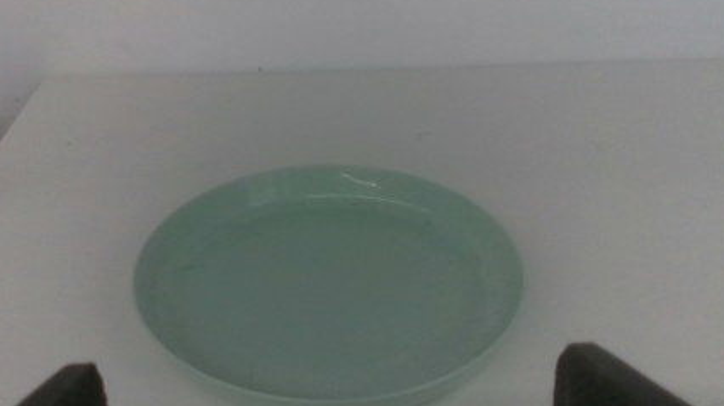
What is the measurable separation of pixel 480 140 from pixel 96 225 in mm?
259

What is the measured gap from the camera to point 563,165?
0.502 metres

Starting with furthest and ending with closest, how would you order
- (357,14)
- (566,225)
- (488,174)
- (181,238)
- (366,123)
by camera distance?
1. (357,14)
2. (366,123)
3. (488,174)
4. (566,225)
5. (181,238)

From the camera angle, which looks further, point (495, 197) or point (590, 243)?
point (495, 197)

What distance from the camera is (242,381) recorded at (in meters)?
0.324

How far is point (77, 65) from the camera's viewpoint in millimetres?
619

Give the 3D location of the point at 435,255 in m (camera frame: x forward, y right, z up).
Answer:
(0.409, 0.039, -0.028)

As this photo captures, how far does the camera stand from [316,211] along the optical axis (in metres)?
0.445

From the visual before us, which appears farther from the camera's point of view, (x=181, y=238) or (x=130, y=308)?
(x=181, y=238)

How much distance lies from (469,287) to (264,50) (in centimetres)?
32.1

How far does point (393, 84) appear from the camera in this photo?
2.034 feet

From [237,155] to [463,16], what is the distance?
0.228m

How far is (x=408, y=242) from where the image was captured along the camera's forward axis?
42.0 cm

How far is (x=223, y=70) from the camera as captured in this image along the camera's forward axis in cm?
63.1

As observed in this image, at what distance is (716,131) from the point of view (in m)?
0.545

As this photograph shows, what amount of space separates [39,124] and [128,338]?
10.52 inches

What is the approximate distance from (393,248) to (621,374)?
310mm

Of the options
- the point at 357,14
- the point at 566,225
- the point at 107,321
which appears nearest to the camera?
the point at 107,321

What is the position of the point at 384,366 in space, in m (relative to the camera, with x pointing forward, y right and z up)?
(0.335, 0.010, -0.071)

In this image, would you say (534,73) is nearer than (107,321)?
No

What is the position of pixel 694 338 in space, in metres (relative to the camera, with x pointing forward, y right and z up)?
(0.355, 0.148, -0.061)

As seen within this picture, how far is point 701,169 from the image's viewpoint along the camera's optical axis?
498 mm

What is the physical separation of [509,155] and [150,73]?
30.4 centimetres
